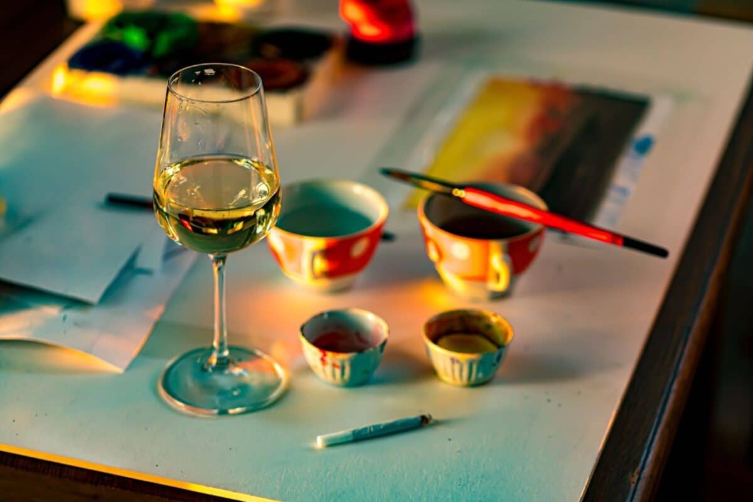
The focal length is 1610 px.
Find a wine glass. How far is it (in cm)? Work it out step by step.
Position in the image: (217, 219)
Edge pixels: (214, 63), (223, 412)
Size in pixels = √((223 - 214)² + (412 - 63)²) = 349 px
Actual size ≈ 19.6 cm
Distance = focal length × actual size / size in pixels = 1610 × 19.6 / 349 = 90.4 cm
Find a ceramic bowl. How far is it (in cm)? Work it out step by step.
Position in the image: (327, 232)
Edge pixels: (285, 274), (371, 188)
Size in pixels = √((371 - 285)² + (274 - 188)²) = 122 px
Actual size ≈ 7.9 cm
Distance = focal length × actual size / size in pixels = 1610 × 7.9 / 122 = 104.3 cm
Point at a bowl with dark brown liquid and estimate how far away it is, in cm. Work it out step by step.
Position in the image: (479, 241)
Edge pixels: (424, 234), (538, 251)
Size in pixels = √((538 - 424)² + (251 - 234)²) = 115 px
Actual size ≈ 7.3 cm
Distance = focal length × actual size / size in pixels = 1610 × 7.3 / 115 = 102.2 cm
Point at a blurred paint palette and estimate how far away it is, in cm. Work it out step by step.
Position in the image: (189, 42)
Edge pixels: (58, 68), (340, 61)
Size in pixels = √((340 - 58)² + (68 - 61)²) = 282 px
Actual size ≈ 22.5 cm
Distance = focal length × actual size / size in pixels = 1610 × 22.5 / 282 = 128.5 cm
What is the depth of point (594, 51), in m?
1.388
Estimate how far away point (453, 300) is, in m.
1.034
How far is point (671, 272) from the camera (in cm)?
107.6
